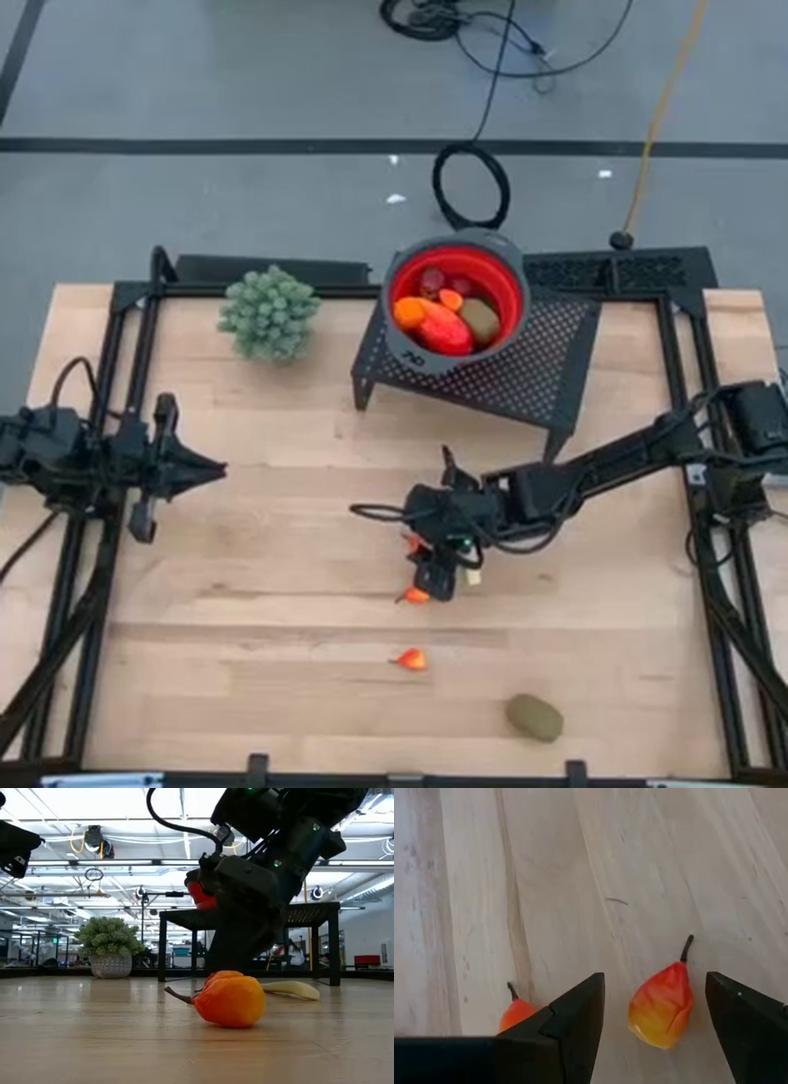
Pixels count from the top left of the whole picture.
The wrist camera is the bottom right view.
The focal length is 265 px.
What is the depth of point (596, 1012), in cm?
8.8
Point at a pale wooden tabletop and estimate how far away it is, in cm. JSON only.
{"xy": [693, 870], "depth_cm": 13.6}
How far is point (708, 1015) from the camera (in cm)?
12.0
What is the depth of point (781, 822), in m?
0.131
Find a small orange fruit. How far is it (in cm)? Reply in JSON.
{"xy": [661, 1004], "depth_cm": 10.6}
